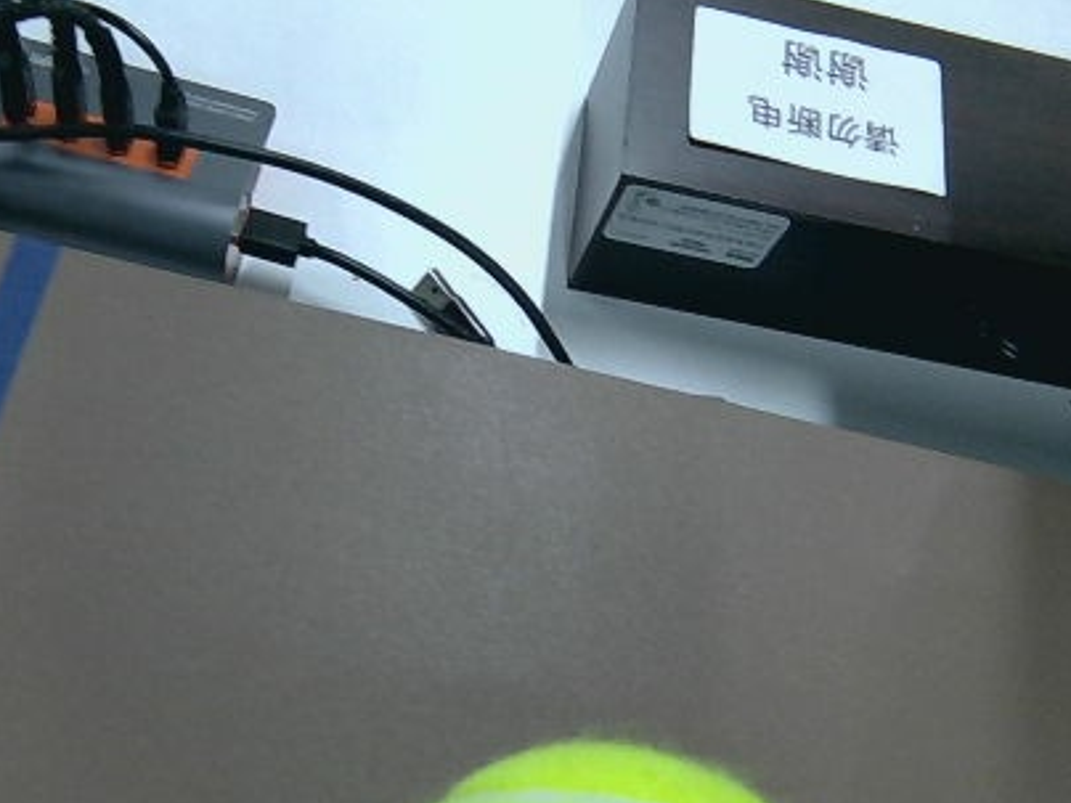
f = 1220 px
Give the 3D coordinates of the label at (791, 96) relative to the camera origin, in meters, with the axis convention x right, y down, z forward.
(0.092, -0.104, 0.372)
